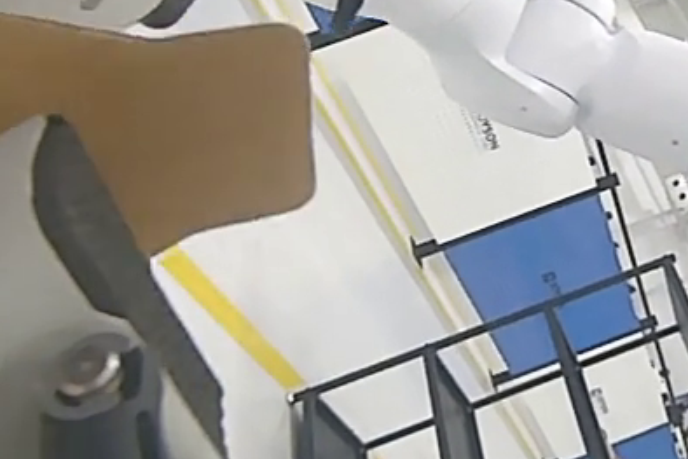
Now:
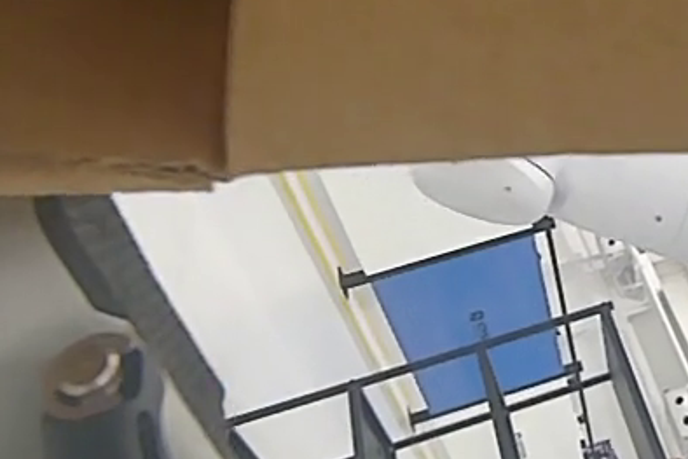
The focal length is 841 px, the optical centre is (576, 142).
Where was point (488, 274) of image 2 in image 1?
[557, 235]
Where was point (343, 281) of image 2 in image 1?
[416, 251]
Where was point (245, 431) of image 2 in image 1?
[330, 398]
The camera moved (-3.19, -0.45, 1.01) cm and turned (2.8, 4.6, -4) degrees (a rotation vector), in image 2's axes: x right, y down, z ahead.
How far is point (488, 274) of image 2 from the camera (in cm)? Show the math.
In image 1: (557, 235)
Lens distortion: small
Without the rotation = (557, 235) rotated by (-2.8, -4.6, 4) degrees = (481, 274)
Disparity in x = 481 - 488 = -7 px, too small to triangulate
Depth ~ 417.4 cm
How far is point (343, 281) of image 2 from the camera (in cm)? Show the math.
In image 1: (416, 251)
Lens distortion: small
Without the rotation = (416, 251) rotated by (-2.8, -4.6, 4) degrees = (334, 281)
Disparity in x = 334 - 343 = -9 px, too small to triangulate
Depth ~ 417.7 cm
